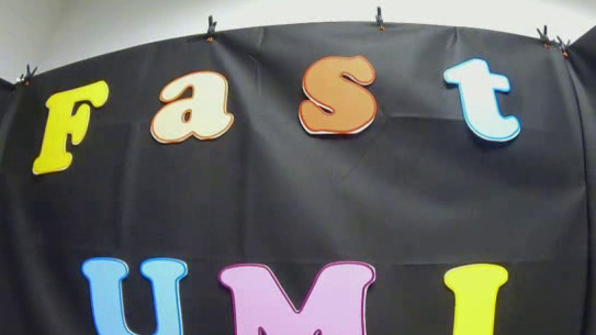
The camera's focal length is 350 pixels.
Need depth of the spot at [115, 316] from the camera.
0.775 metres
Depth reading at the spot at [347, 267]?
0.743 metres
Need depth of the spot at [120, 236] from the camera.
0.832 metres
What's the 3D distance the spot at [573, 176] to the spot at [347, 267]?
0.672 metres
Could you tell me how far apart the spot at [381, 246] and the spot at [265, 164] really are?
0.347 metres
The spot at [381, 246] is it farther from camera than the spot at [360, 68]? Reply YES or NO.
NO
